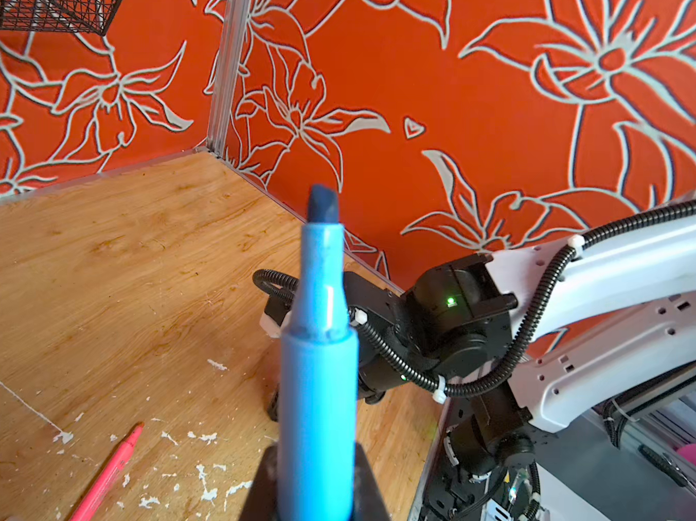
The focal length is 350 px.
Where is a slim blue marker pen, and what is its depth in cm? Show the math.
Location: (316, 371)
Opposite edges: (280, 384), (357, 386)
Apparent size = sqrt((357 - 280)^2 + (386 - 384)^2) = 77 px
True size: about 1.5 cm
Depth = focal length * true size / apparent size = 350 * 1.5 / 77 = 6.8 cm
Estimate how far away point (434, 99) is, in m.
0.62
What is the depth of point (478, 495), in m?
0.46
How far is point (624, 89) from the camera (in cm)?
48.7
